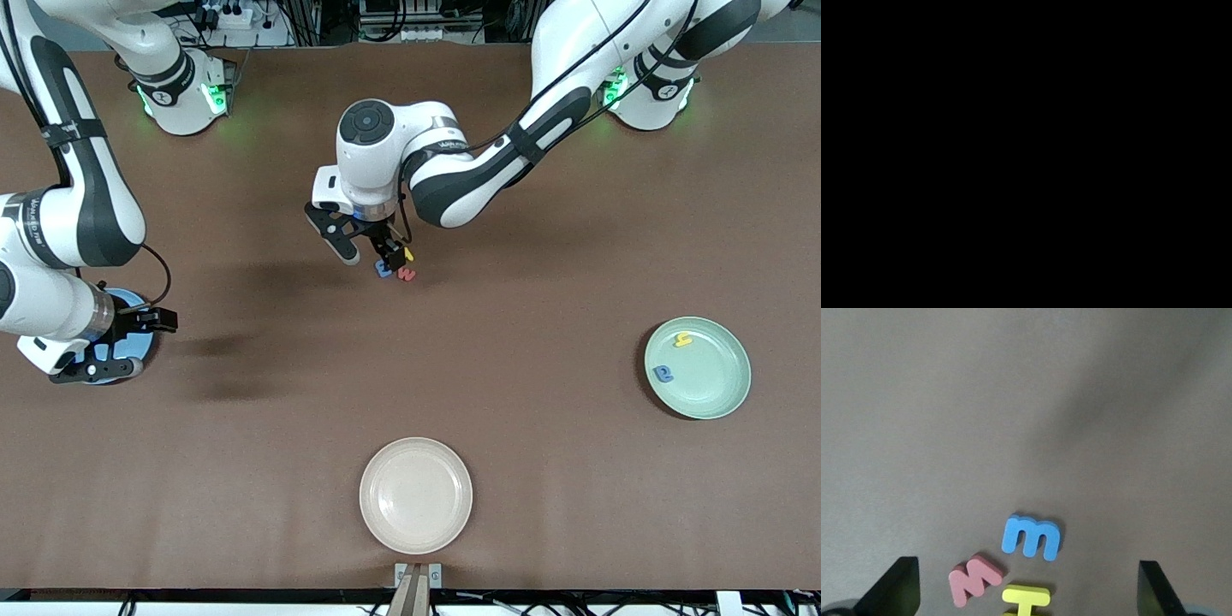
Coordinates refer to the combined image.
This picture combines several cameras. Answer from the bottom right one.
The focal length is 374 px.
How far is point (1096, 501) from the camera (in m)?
0.25
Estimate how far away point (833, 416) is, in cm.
24.1
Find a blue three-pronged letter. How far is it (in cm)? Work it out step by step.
Location: (1030, 536)
Opposite edges: (1003, 532), (1060, 542)
Span in the image = sqrt((1060 - 1003)**2 + (542 - 532)**2) = 58 px
Real span ~ 3.7 cm
Depth = focal length * real span / span in the image = 374 * 3.7 / 58 = 23.9 cm
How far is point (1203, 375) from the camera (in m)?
0.24
